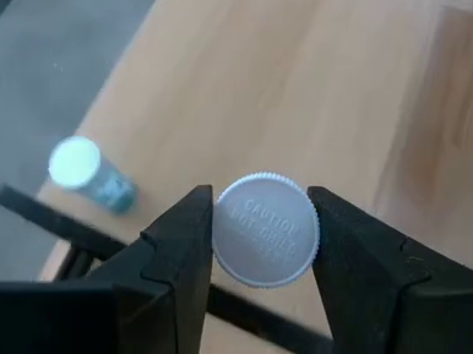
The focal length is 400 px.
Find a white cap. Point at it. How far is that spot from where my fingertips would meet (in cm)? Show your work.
Where the fingertips would meet: at (267, 205), depth: about 11.0 cm
White cap: at (265, 227), depth: about 8.7 cm
Ahead = object depth - fingertip depth = 8.7 - 11.0 = -2.3 cm
Right of the fingertips: about -0.3 cm
Down from the fingertips: about 0.1 cm
Distance = sqrt(ahead^2 + right^2 + down^2) = sqrt((-2.3)^2 + (-0.3)^2 + 0.1^2) = 2.3 cm
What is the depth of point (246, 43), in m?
0.28
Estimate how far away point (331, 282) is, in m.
0.09
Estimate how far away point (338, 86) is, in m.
0.26
